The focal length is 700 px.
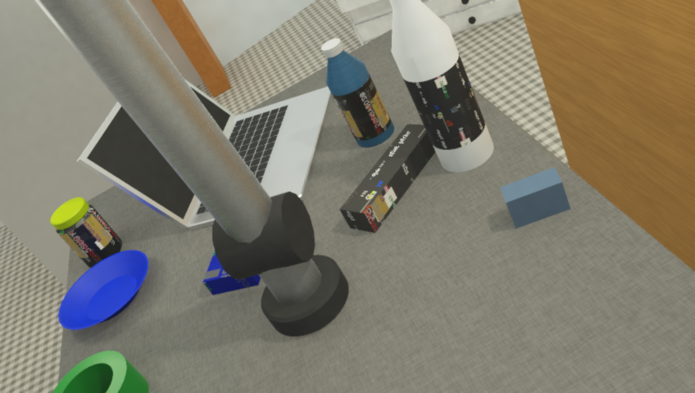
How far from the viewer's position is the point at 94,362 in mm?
888

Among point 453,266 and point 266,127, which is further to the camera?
point 266,127

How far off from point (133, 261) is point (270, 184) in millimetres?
247

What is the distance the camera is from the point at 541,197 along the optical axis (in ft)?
2.609

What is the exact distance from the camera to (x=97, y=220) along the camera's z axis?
3.713 ft

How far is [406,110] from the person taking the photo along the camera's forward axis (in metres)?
1.123

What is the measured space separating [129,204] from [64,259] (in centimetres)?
113.1

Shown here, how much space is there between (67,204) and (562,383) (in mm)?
832

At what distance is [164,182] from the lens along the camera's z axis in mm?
1136

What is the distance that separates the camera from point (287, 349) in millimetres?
831

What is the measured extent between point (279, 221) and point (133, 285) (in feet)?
1.368

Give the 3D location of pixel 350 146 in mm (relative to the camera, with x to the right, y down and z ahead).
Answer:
(5, -80, 1114)

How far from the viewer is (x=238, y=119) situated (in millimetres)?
1333

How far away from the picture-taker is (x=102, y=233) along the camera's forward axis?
1135 millimetres

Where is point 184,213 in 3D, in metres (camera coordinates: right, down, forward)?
(-0.262, 0.027, 1.129)

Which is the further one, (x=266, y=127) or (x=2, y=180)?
(x=2, y=180)

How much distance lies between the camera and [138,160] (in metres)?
1.126

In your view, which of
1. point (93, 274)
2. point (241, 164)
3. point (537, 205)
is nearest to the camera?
point (241, 164)

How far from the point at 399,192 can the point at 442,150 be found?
3.21 inches

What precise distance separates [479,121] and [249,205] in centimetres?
34.4

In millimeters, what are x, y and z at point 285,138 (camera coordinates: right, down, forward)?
(-106, -99, 1196)

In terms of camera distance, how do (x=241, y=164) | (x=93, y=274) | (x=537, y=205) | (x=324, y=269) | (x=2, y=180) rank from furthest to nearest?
(x=2, y=180), (x=93, y=274), (x=324, y=269), (x=537, y=205), (x=241, y=164)

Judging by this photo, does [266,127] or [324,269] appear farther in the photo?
[266,127]
